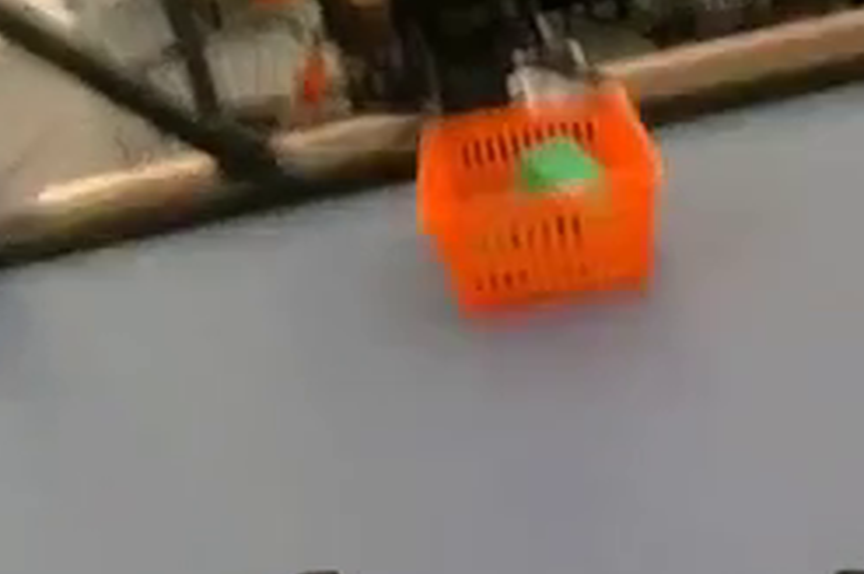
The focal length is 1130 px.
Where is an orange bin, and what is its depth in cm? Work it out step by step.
Pixel: (529, 246)
Endpoints: (420, 220), (658, 179)
Size in pixels = sqrt((658 - 420)^2 + (220 - 179)^2) = 242 px
True size ≈ 10.7 cm
Depth = focal length * true size / size in pixels = 1130 * 10.7 / 242 = 50.0 cm
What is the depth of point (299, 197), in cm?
73.6
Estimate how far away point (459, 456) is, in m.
0.436
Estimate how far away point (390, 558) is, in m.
0.389
